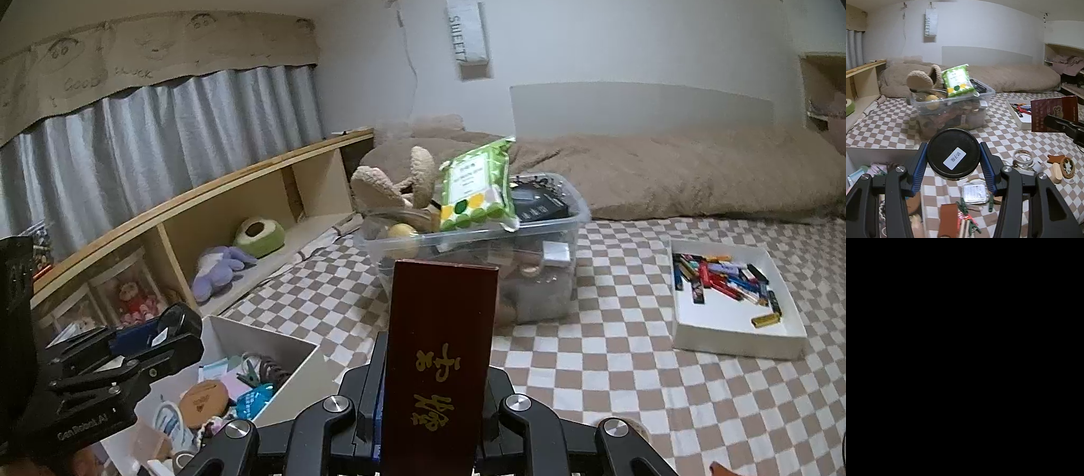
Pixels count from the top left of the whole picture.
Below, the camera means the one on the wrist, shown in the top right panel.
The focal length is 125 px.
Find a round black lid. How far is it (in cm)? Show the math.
Position in the image: (953, 154)
Endpoints: (927, 154), (980, 154)
Apparent size = 980 - 927 = 53 px
Actual size ≈ 4.7 cm
Depth = focal length · actual size / apparent size = 125 · 4.7 / 53 = 11.1 cm
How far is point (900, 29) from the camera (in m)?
0.968
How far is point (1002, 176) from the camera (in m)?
0.072
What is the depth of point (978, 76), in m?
1.057
